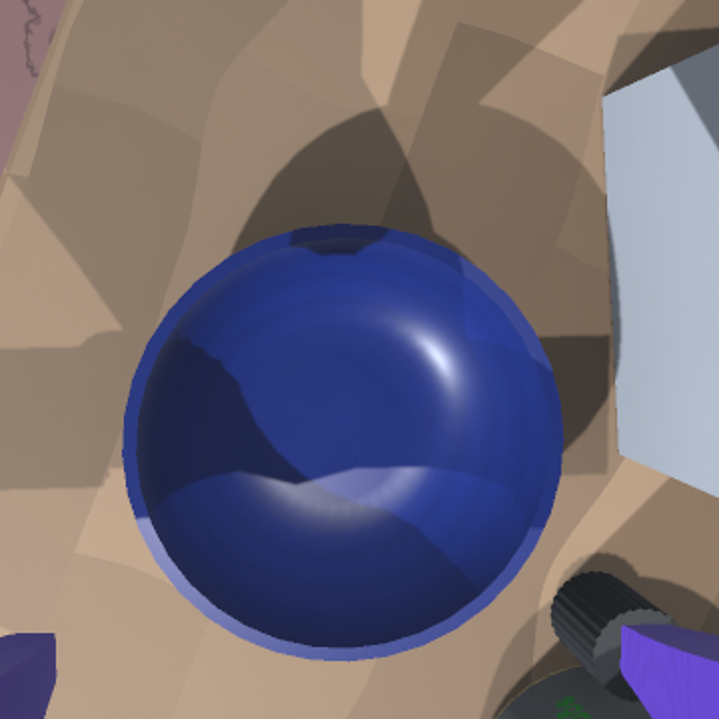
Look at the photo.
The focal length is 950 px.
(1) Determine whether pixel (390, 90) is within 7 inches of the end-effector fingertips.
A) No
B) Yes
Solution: B)
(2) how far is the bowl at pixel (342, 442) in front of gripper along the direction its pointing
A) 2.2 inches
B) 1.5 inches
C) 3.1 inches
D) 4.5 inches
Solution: C)
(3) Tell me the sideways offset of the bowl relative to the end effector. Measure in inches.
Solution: 0.4 inches right
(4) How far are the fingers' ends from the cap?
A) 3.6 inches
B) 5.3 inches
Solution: A)
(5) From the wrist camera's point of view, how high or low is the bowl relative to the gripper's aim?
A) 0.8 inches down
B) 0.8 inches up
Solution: B)
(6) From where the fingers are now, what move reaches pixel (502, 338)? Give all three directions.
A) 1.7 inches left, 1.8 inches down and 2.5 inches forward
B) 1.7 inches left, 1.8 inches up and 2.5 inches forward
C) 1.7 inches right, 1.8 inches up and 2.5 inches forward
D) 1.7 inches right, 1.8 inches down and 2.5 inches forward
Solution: C)
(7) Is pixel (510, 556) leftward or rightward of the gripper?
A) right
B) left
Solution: A)
